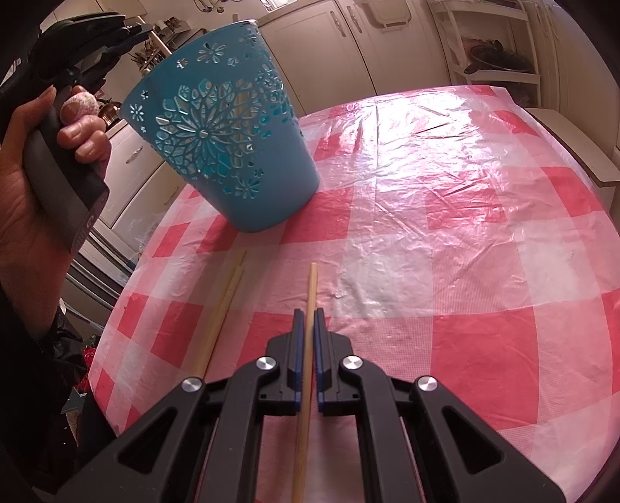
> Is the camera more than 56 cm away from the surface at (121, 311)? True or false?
false
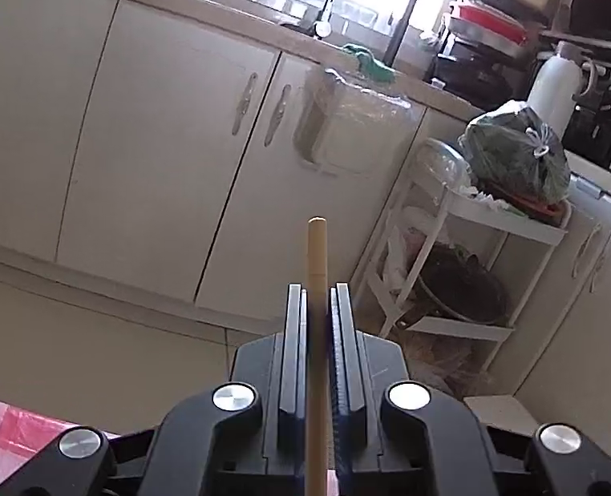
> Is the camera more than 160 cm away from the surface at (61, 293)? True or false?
false
